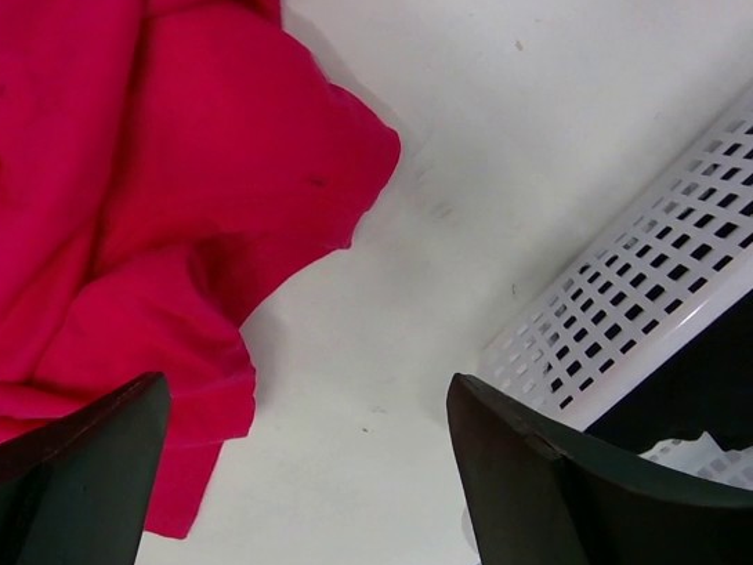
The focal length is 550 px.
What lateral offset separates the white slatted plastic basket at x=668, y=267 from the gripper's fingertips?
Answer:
14.0 cm right
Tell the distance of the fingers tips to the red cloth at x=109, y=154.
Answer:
approx. 12.0 cm
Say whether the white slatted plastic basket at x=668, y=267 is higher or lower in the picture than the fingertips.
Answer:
higher
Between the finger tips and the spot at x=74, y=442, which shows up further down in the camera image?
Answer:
the spot at x=74, y=442
